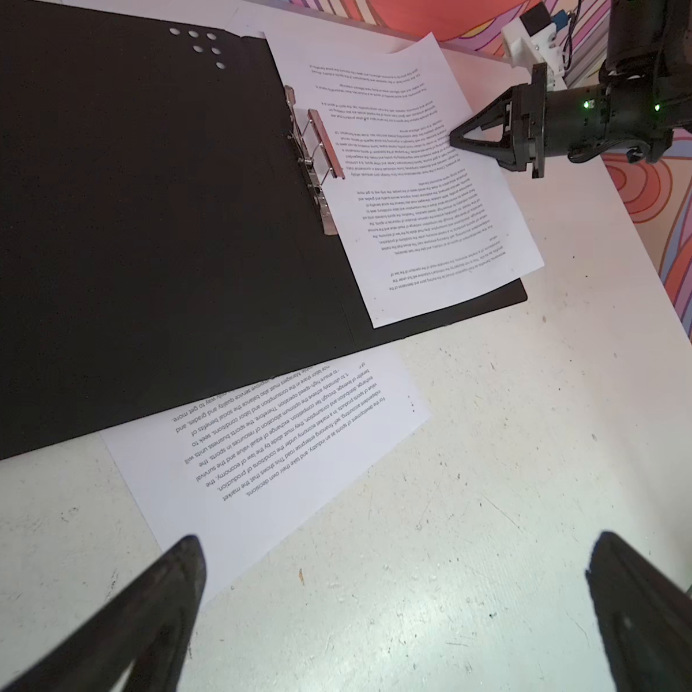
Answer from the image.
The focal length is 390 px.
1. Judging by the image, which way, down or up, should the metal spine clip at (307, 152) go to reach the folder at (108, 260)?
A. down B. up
A. down
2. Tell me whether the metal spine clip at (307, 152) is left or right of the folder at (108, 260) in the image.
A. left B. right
B. right
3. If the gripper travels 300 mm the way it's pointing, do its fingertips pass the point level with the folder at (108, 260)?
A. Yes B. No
A. Yes
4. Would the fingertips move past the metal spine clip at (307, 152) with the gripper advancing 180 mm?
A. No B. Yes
A. No
